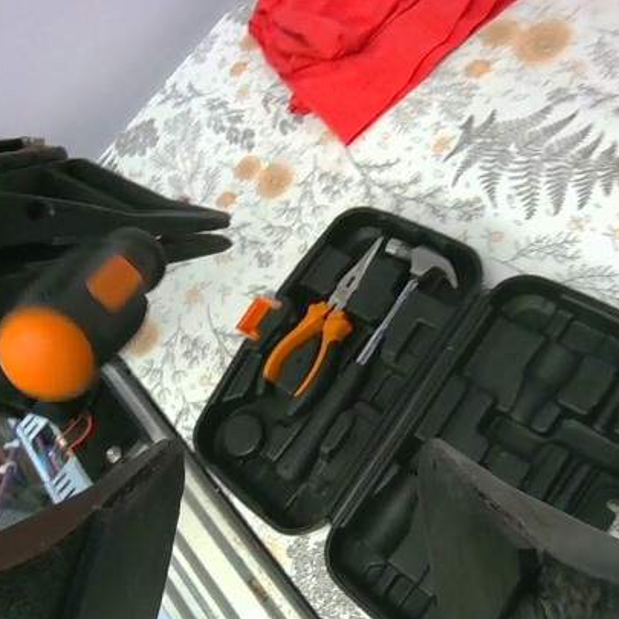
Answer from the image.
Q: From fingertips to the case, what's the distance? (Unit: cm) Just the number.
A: 30.3
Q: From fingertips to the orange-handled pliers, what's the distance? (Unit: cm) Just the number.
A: 34.5
